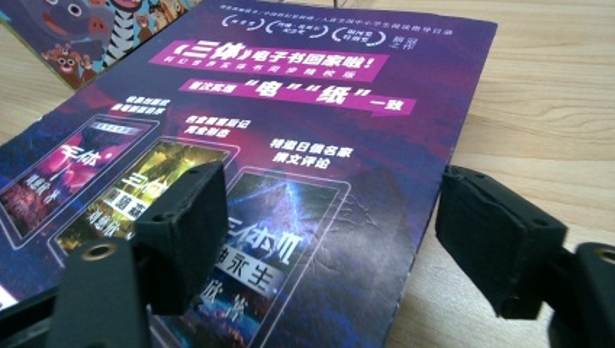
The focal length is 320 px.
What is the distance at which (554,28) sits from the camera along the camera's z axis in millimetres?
221

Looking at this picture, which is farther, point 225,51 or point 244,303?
point 225,51

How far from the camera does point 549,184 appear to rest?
0.145 meters

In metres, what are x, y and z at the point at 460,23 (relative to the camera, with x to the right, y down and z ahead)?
(0.081, -0.079, 0.164)

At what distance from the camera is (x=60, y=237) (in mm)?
108

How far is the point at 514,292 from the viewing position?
0.224ft

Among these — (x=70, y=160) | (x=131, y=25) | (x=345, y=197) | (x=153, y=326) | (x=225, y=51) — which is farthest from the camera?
(x=131, y=25)

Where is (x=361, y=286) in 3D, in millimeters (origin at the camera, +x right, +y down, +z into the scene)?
(15, 30, 84)

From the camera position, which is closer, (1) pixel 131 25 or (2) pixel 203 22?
(2) pixel 203 22

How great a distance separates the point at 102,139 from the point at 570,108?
0.791 ft

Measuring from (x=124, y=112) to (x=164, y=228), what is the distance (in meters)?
0.118

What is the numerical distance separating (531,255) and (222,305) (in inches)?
2.85

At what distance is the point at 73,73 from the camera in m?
0.259

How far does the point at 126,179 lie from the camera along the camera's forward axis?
124 mm

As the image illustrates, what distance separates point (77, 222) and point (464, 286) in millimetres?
148

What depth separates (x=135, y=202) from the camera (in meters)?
0.099

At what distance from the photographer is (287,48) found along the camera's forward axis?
170mm

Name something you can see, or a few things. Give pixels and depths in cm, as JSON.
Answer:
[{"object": "purple cover", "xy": [305, 145], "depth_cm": 10.4}]
